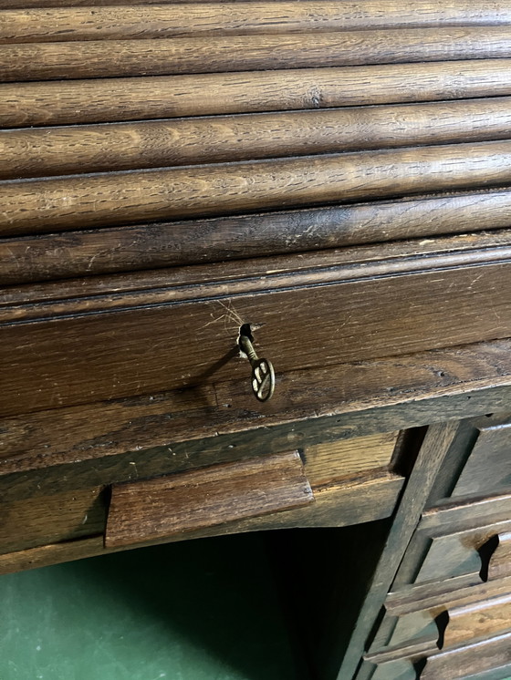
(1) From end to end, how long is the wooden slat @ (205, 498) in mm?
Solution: 128 millimeters
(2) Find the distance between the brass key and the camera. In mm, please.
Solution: 608 millimeters
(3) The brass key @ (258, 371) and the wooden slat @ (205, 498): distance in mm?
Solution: 92 millimeters
